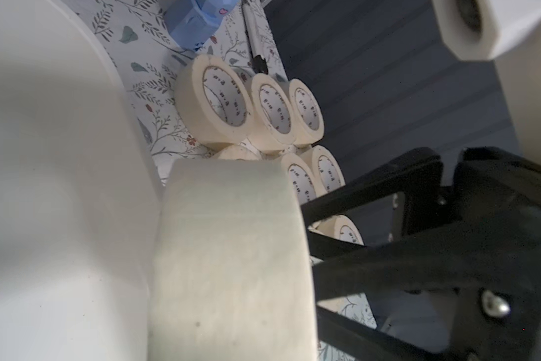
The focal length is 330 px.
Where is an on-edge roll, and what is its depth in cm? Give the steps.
Position in the image: (296, 93)
Edge pixels: (296, 78), (311, 143)
Size in the image = √((311 − 296)² + (143 − 78)²) = 67 px
Actual size ≈ 11.9 cm
Distance = focal length × actual size ÷ size in the image = 330 × 11.9 ÷ 67 = 58.6 cm
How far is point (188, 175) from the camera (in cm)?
9.6
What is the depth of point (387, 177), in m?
0.146
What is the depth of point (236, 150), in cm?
42.4
